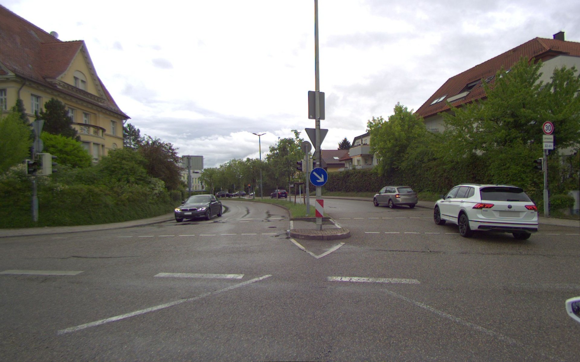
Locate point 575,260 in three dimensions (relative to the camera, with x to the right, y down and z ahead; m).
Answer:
(5.86, 1.55, 6.15)

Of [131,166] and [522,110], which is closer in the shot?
[522,110]

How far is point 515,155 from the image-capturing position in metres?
16.3

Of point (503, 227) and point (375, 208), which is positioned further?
point (375, 208)

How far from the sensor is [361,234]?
8.99 metres

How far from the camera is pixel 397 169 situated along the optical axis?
97.4ft

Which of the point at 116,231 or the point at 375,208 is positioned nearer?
the point at 116,231

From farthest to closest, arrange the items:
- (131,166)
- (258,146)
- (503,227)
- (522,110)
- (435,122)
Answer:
(258,146) > (435,122) > (131,166) > (522,110) > (503,227)

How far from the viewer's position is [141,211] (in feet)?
60.1

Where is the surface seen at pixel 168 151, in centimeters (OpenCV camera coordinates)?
(-1053, -259, 2523)

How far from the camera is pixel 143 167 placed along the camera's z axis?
21687mm

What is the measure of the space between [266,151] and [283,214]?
57.3 feet

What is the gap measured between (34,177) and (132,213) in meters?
5.35

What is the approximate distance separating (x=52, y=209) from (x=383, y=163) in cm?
2732

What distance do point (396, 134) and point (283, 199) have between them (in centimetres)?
1297

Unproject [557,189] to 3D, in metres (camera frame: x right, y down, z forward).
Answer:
(13.04, 0.32, 14.62)

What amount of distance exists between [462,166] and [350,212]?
32.5 feet

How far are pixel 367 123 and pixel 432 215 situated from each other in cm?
1999

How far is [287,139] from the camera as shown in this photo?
26011mm

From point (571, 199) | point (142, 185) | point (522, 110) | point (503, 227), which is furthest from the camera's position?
point (142, 185)

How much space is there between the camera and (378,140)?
30.3m

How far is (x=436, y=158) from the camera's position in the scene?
23.5 metres

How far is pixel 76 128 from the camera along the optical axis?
89.7 ft
